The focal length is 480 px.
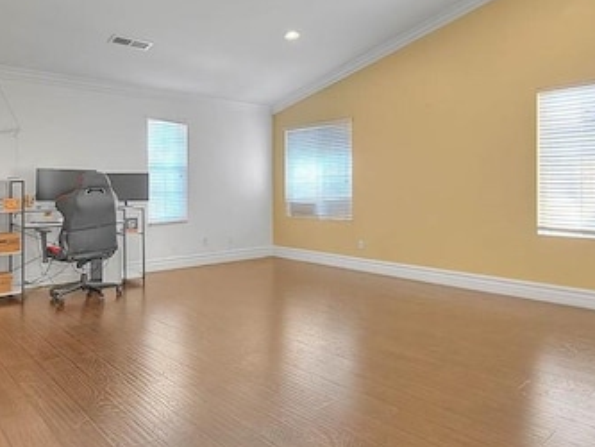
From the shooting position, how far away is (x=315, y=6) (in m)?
4.78

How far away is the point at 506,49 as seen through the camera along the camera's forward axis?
4736 millimetres

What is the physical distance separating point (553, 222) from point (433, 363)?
2.38 metres

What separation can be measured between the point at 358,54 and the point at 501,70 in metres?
2.09

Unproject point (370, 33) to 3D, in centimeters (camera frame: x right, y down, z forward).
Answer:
(91, -234, 561)

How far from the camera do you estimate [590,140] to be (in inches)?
167

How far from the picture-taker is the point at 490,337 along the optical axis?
3649 millimetres

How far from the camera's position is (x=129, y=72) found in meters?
6.09

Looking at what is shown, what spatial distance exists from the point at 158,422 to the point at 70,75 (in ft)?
16.3

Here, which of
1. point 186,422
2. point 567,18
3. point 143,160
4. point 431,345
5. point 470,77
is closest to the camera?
point 186,422

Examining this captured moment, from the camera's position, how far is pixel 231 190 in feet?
25.0

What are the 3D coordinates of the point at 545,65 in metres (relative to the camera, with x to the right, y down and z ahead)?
(2.49, -1.58, 4.44)

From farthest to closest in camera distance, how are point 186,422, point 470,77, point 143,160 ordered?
point 143,160
point 470,77
point 186,422

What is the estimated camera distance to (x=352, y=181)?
6676mm

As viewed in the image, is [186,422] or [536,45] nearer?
[186,422]

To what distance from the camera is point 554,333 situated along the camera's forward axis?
144 inches

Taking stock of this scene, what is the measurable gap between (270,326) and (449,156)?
285 centimetres

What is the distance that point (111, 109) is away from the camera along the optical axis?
6.44 metres

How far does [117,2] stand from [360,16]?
8.14ft

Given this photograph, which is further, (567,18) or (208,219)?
(208,219)

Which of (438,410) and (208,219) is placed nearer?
(438,410)

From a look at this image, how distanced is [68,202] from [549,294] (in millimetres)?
4881
